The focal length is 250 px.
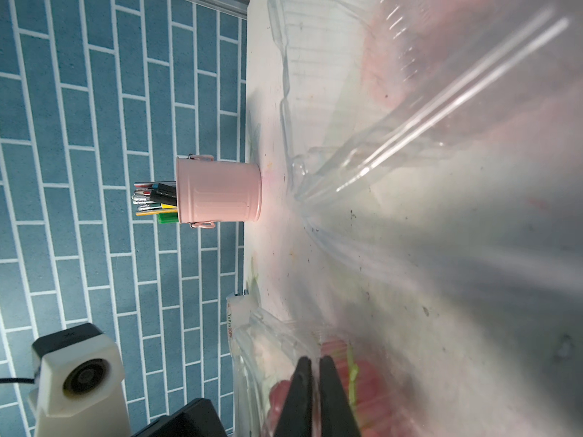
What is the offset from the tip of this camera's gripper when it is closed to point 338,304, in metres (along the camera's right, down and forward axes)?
(0.028, 0.006, 0.084)

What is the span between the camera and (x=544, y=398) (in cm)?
6.9

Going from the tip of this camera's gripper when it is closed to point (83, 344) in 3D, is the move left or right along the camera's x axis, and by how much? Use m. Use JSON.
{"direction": "left", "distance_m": 0.115}

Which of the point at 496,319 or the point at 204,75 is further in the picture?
the point at 204,75

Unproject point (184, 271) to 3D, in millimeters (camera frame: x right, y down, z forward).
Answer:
(-236, 111, 564)

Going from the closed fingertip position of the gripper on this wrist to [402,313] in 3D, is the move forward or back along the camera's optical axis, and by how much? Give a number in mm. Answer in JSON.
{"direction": "forward", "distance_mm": 28}

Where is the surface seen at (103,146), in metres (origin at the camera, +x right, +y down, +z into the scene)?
(-0.335, -0.119, 0.468)

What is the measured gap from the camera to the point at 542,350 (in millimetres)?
70

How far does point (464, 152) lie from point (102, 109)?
1.836ft

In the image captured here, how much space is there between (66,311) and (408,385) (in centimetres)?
63.2

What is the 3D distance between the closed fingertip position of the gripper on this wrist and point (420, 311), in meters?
0.058

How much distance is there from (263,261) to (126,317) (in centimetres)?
37.3

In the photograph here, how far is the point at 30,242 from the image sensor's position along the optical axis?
0.462 meters

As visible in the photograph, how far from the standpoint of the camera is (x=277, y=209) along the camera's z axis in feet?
1.022

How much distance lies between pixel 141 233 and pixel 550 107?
59.0 cm

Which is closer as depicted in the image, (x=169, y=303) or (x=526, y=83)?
(x=526, y=83)

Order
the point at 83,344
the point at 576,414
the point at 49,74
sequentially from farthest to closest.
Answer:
the point at 49,74
the point at 83,344
the point at 576,414

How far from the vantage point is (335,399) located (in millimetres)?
68

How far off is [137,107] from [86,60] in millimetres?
88

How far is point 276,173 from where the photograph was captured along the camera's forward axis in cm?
30.9

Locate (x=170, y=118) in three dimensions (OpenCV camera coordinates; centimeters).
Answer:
(-23.1, -17.9, 49.6)

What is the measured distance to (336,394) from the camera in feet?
0.232

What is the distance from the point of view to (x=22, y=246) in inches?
18.10

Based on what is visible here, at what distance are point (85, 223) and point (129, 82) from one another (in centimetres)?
25.3

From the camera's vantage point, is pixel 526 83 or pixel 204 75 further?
pixel 204 75

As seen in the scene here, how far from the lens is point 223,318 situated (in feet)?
2.044

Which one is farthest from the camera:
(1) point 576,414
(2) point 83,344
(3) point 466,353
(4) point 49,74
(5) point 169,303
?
(5) point 169,303
